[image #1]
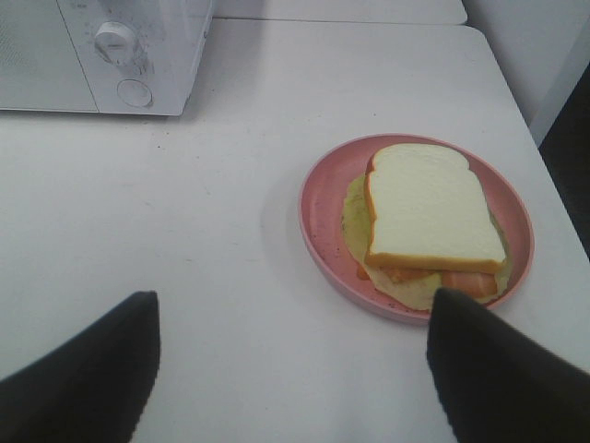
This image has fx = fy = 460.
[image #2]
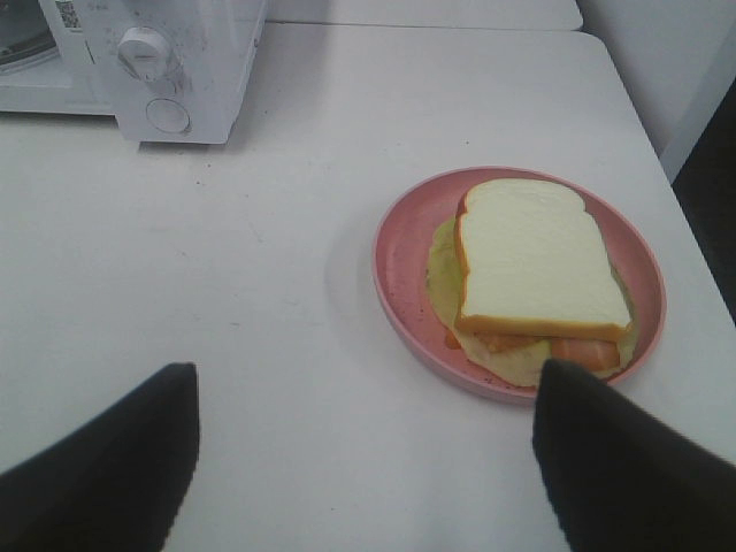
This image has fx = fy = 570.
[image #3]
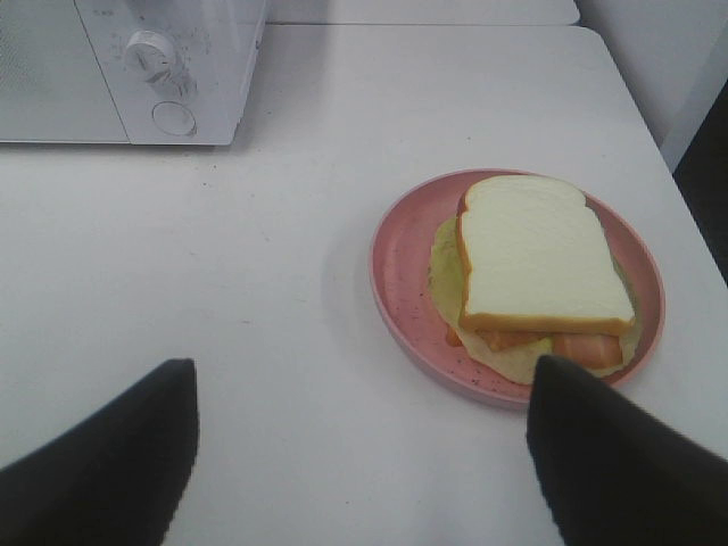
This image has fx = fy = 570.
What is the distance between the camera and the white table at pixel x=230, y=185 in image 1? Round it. approx. 47 cm
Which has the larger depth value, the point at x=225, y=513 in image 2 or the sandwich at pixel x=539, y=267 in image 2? the sandwich at pixel x=539, y=267 in image 2
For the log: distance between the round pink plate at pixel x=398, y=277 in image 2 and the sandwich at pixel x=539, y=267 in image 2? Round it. approx. 10 cm
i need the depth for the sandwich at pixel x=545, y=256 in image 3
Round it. approx. 38 cm
